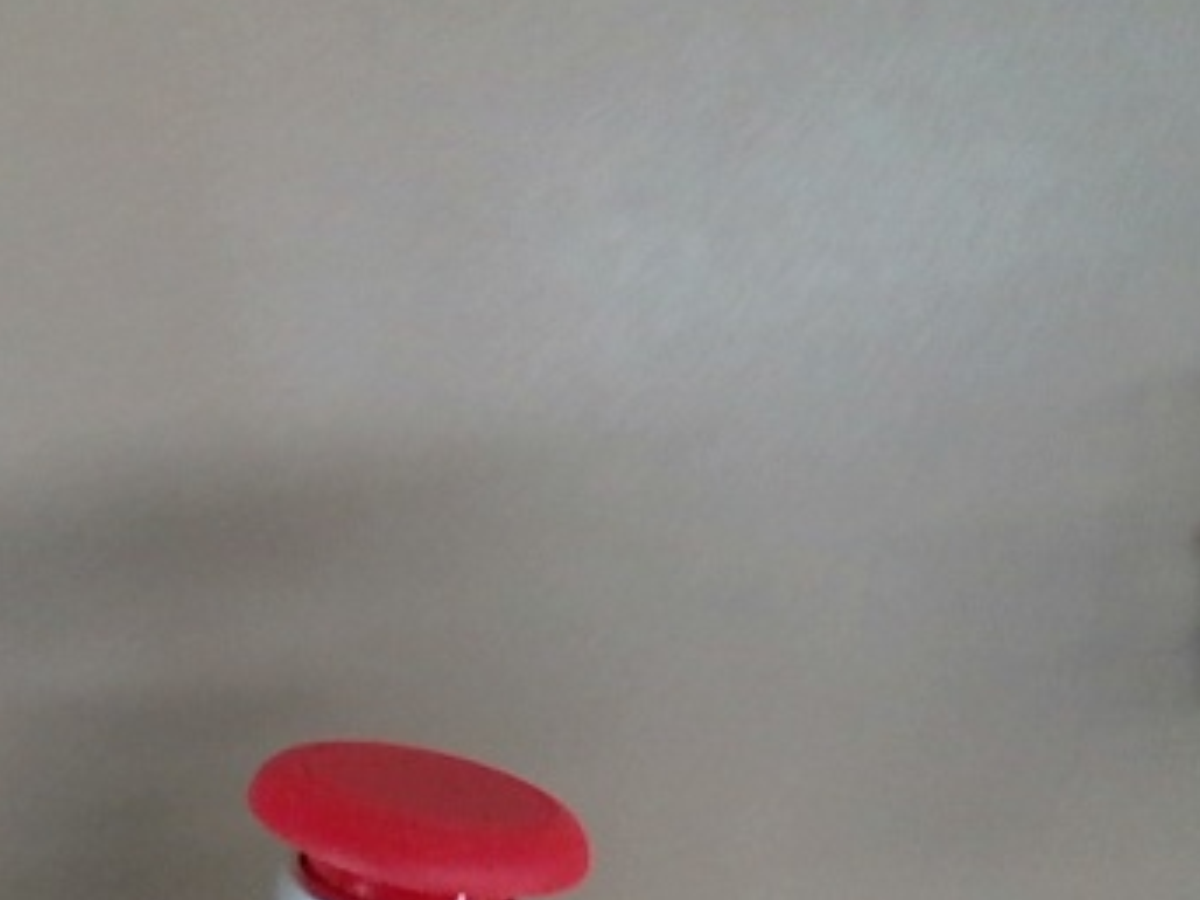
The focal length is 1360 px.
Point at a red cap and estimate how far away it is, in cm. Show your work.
Position in the image: (418, 838)
Endpoints: (250, 805), (586, 872)
Apparent size = √((586 - 250)² + (872 - 805)²) = 343 px
Real size ≈ 3.8 cm
Depth = focal length × real size / apparent size = 1360 × 3.8 / 343 = 15.1 cm
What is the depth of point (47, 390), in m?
0.31
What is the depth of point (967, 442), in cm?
30.4
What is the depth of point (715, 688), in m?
0.32
